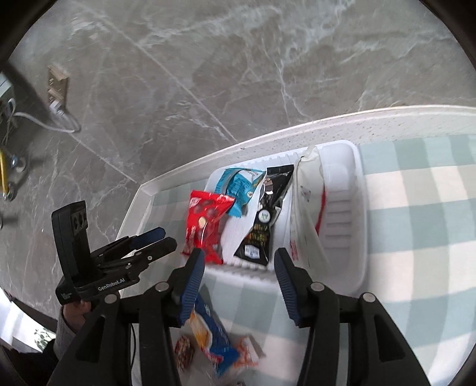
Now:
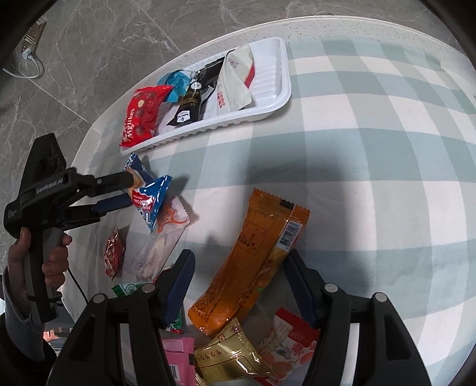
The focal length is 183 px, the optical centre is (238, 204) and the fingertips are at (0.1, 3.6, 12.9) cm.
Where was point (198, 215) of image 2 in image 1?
[266, 354]
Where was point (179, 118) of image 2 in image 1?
[247, 251]
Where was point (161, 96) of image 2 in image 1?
[223, 212]
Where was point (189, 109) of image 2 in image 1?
[258, 247]
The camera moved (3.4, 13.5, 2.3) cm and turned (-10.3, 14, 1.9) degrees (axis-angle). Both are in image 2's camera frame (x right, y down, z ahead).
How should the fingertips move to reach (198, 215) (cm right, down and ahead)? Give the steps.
In image 1: (266, 354)
Lens distortion: too large to triangulate
Depth by eye: about 16.8 cm
Right of the camera = (x - centre x) * depth / focal length = (198 - 238) * 16.8 / 183 = -3.7 cm
Down from the camera = (y - centre y) * depth / focal length = (215 - 204) * 16.8 / 183 = 1.0 cm
Offset = (right, down, depth) - fingertips = (-3.7, 1.0, 16.8) - (0.1, 3.6, 12.9) = (-3.8, -2.6, 3.9) cm
Between the fingers? no
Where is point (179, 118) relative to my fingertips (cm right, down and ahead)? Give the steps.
In image 1: (247, 251)
Lens distortion: too large to triangulate
Depth by eye: about 21.3 cm
Right of the camera: about -7.9 cm
Down from the camera: about -11.5 cm
Offset = (right, down, depth) - fingertips = (-7.9, -11.5, 21.3) - (0.1, 3.6, 12.9) = (-8.0, -15.1, 8.4) cm
Between the fingers? no
